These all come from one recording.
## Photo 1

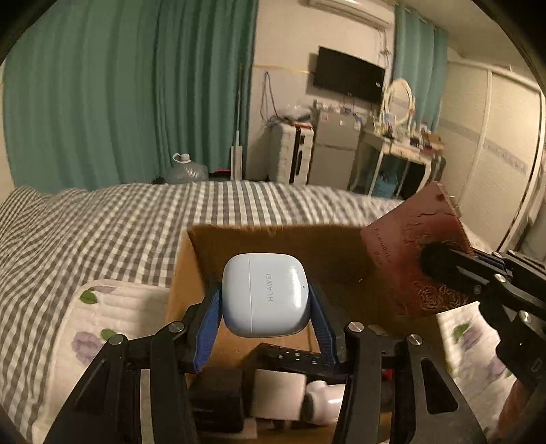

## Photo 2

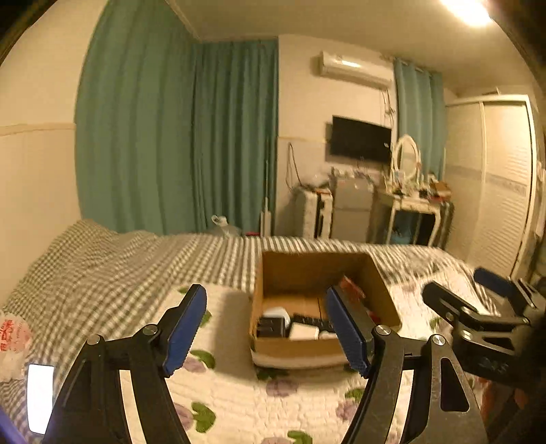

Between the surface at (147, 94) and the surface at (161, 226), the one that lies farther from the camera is the surface at (161, 226).
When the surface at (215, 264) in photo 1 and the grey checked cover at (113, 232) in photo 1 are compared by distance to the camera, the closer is the surface at (215, 264) in photo 1.
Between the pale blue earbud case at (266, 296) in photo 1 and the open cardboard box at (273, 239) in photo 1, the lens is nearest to the pale blue earbud case.
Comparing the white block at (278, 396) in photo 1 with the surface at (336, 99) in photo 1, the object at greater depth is the surface at (336, 99) in photo 1.
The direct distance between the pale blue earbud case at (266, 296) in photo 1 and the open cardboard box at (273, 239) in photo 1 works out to 9.6 cm.
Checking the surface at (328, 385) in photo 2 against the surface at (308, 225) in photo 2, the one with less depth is the surface at (328, 385) in photo 2.
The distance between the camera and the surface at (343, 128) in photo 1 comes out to 150.3 cm.
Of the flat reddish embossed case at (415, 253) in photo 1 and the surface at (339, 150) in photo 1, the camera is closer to the flat reddish embossed case at (415, 253) in photo 1.
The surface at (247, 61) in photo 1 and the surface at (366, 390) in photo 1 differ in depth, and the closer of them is the surface at (366, 390) in photo 1.
